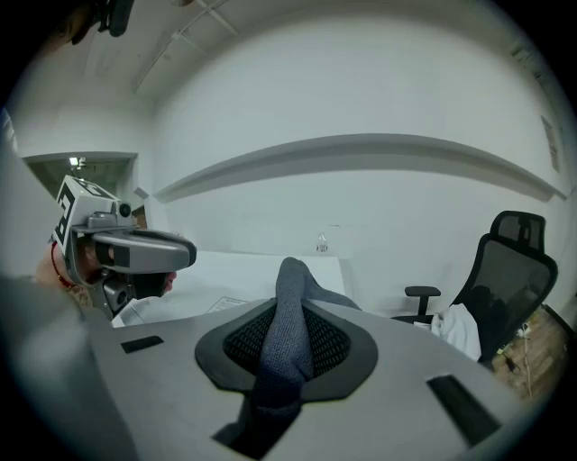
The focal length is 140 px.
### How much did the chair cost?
The photo can't show what the chair cost.

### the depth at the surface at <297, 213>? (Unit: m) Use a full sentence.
The image puts the surface at <297, 213> at a depth of 0.917m.

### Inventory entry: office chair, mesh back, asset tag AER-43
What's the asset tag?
AER-43

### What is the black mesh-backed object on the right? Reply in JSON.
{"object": "office chair"}

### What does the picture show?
A fisheye view from a gripper holding a dark blue-grey piece of fabric in a white-walled room, with a white table, an office chair and another handheld device nearby.

